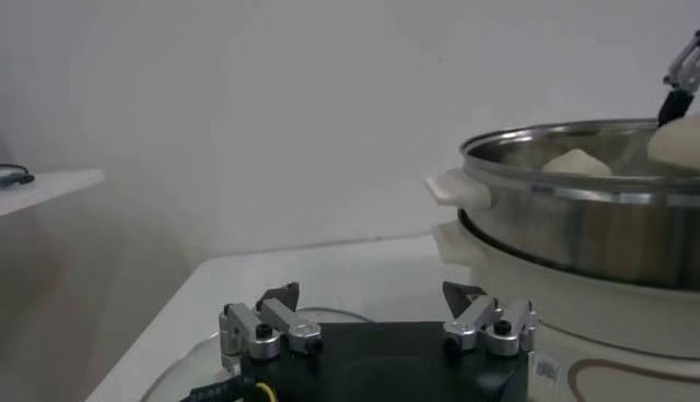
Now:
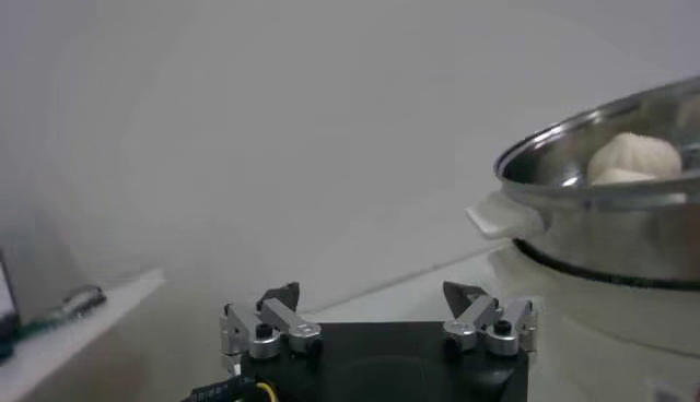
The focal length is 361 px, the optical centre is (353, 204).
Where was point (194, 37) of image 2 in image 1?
out of view
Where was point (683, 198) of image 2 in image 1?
[609, 196]
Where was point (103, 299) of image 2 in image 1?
[31, 179]
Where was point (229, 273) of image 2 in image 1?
[174, 192]
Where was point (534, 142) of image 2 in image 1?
[500, 138]
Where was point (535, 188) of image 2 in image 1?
[493, 166]
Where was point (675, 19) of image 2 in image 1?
[646, 71]
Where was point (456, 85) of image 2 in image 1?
[446, 70]
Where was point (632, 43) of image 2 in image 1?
[607, 81]
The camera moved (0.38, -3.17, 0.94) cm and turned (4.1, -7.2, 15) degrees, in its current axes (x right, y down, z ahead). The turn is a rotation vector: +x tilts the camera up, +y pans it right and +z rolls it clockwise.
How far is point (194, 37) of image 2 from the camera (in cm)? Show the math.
In image 1: out of view, so can't triangulate
Depth ≈ 58.9 cm
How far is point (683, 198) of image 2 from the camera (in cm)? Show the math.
In image 1: (609, 196)
Lens distortion: small
With the camera's turn undone = (609, 196) rotated by (-4.1, 7.2, -15) degrees = (673, 143)
Shift in y = 143 - 198 = -55 px
Pixels from centre = 143 - 204 = -61 px
Depth = (focal length * move down - pixels from centre * move ahead) / shift = (361 * (-3.17) - (-61) * 0.94) / (-55) = (-1144.37 - (-57.34)) / (-55) = -1087.03 / (-55) = 19.8 cm
